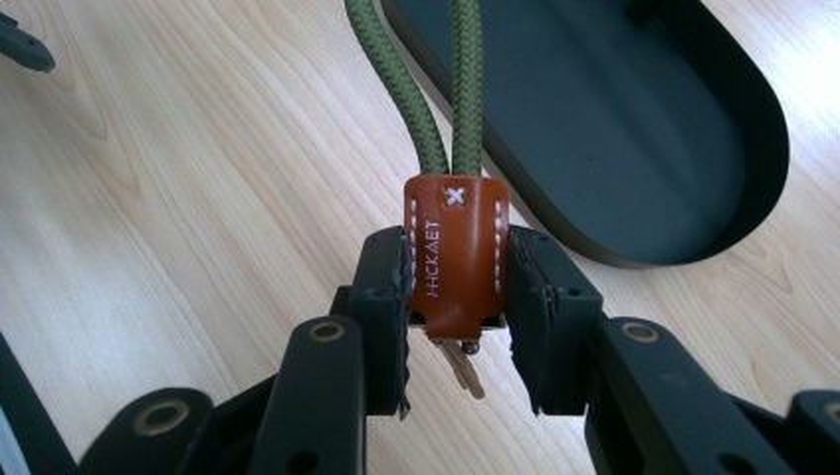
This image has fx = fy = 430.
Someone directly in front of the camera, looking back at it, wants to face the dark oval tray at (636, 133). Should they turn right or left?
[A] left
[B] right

A

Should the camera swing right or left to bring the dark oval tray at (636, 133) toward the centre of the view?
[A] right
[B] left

A

